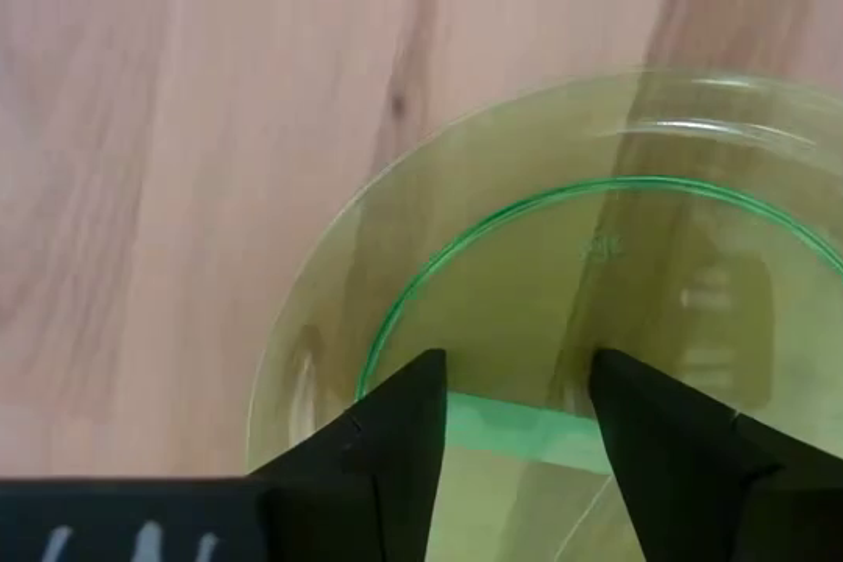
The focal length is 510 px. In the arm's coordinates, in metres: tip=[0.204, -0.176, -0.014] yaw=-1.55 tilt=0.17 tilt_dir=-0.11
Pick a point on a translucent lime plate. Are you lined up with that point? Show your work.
Translucent lime plate: pixel (623, 266)
Going straight down, the gripper lands at: (518, 374)
Gap right in the picture ≈ 0.021 m
Gap up in the picture ≈ 0.024 m
Picture right, in the arm's axes = (cos(yaw), sin(yaw)) = (cos(-1.55), sin(-1.55)) = (0.021, -1.000)
Picture up, in the arm's axes = (-sin(yaw), cos(yaw)) = (1.000, 0.021)
Move = gap right × picture right + gap up × picture up = 0.021 × (0.021, -1.000) + 0.024 × (1.000, 0.021) = (0.024, -0.020) m
New position = tip + move = (0.204, -0.176) + (0.024, -0.020) = (0.228, -0.196) m
Distance to move = √(0.024² + (-0.020)²) = 0.031 m
Lined up (within 0.02 m)? 0.031 ≥ 0.02, so no
